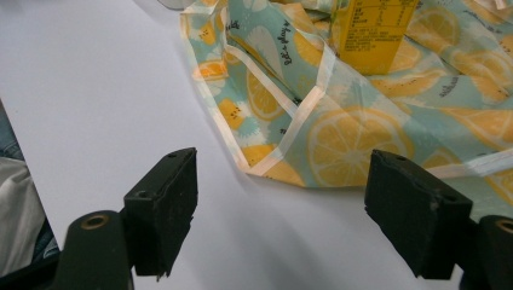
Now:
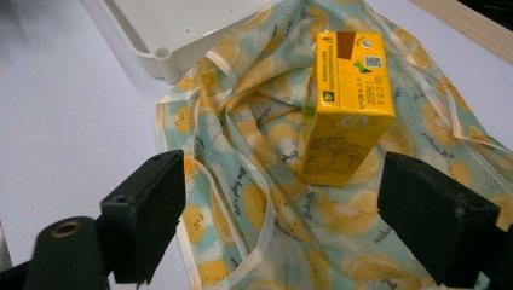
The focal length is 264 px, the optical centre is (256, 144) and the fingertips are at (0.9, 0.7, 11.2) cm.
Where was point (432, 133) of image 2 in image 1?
[474, 10]
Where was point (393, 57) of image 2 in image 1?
out of view
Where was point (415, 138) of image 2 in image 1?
[456, 15]
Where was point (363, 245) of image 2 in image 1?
[428, 101]
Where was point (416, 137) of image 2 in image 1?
[458, 14]
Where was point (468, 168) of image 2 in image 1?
out of view
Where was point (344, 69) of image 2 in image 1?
out of view
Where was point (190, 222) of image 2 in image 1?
[227, 113]
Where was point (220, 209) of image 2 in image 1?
[262, 87]
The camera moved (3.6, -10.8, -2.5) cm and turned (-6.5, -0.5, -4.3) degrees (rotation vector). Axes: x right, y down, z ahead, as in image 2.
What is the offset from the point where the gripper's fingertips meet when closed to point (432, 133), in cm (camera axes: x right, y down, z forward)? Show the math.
Same point in image 1: (474, 10)
Lens distortion: small
With the camera's turn undone = (474, 10) rotated by (6.5, 0.5, 4.3) degrees = (504, -13)
Disparity in y = -13 - 133 = -146 px
Pixels from centre = -13 - 144 = -157 px
Depth = (focal length × move down - pixels from centre × move ahead) / disparity = (264 × (-10.8) - (-157) × (-2.5)) / (-146) = (-2851.2 - 392.5) / (-146) = -3243.7 / (-146) = 22.2 cm
Right of the camera ≈ 15.0 cm
Down from the camera ≈ -1.0 cm
From the fingertips = (right, down, depth) - fingertips = (15.0, -1.0, 22.2) - (0.9, 0.7, 11.2) = (14.1, -1.7, 11.0) cm
Between the fingers? no
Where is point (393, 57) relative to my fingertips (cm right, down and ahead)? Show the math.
Same point in image 1: out of view, so can't triangulate
Depth ≈ 24.5 cm
Right of the camera ≈ 12.9 cm
Down from the camera ≈ -8.2 cm
From the fingertips = (right, down, depth) - fingertips = (12.9, -8.2, 24.5) - (0.9, 0.7, 11.2) = (12.0, -8.9, 13.3) cm
Between the fingers? no
